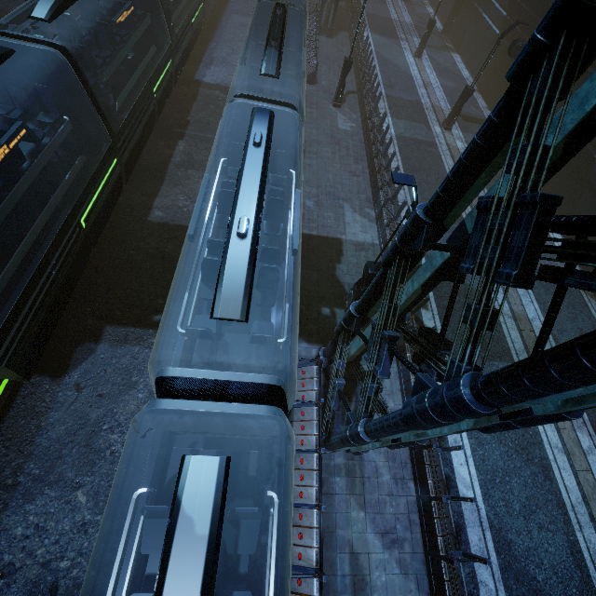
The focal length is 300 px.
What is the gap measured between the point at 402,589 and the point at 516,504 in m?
4.30

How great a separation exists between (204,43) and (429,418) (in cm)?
2903

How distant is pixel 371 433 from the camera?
5.35 m

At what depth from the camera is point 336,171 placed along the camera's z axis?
50.7 feet

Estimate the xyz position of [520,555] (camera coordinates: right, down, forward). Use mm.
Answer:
(6120, 7095, 8211)

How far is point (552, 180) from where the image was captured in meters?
17.1

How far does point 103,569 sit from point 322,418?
21.7ft

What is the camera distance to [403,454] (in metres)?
9.00

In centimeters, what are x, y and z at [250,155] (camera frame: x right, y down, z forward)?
(-104, -315, 662)

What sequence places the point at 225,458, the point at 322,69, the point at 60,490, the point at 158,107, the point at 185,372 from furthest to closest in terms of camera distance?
1. the point at 322,69
2. the point at 158,107
3. the point at 60,490
4. the point at 185,372
5. the point at 225,458

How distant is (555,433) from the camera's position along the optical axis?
33.7ft

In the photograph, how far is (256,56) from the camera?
38.5 ft

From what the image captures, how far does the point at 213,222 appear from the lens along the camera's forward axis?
8844 millimetres

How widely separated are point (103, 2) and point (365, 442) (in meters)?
19.5

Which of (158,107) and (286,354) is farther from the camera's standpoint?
(158,107)

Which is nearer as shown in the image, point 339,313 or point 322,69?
point 339,313

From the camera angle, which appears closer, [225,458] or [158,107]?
[225,458]

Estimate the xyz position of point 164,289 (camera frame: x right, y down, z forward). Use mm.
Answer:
(-5189, -343, 11570)

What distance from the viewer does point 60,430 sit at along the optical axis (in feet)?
28.6

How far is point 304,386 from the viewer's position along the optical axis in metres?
8.96

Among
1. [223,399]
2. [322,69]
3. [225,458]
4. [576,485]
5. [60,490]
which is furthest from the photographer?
[322,69]

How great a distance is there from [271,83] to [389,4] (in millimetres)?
31363

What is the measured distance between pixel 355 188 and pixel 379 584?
48.4 feet
